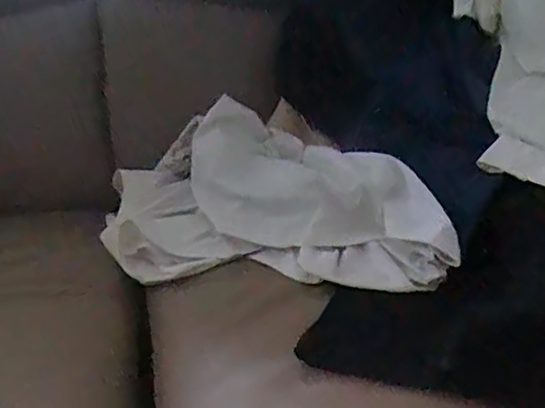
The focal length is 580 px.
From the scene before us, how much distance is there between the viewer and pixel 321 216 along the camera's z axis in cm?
62.9

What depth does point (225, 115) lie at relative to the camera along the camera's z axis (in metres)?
0.697

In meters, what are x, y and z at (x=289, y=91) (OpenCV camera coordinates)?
(0.022, -0.151, 0.788)

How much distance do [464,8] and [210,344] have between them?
501 mm

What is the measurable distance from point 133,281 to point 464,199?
0.364m

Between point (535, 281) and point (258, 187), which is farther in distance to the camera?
point (258, 187)

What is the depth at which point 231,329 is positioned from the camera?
52.9 centimetres

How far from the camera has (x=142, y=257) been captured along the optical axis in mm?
640

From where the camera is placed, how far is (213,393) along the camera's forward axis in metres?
0.473

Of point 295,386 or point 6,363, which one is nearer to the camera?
point 295,386

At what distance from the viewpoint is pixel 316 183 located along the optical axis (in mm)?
652

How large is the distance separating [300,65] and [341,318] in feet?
1.285

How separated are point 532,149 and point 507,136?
30mm

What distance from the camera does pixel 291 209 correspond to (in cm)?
64.2

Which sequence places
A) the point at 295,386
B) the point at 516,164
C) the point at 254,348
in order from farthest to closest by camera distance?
the point at 516,164 → the point at 254,348 → the point at 295,386

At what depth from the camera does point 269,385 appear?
1.517ft

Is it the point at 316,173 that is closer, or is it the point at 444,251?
the point at 444,251

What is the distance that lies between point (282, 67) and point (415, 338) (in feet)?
1.435

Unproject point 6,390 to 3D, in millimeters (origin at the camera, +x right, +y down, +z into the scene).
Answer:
(-299, 209, 657)

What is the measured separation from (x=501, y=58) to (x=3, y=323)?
0.642 m

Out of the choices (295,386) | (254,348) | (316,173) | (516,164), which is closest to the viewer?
(295,386)

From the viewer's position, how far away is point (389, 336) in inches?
18.11

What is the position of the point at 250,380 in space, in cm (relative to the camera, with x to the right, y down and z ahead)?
(-1.8, 14.3, 47.3)
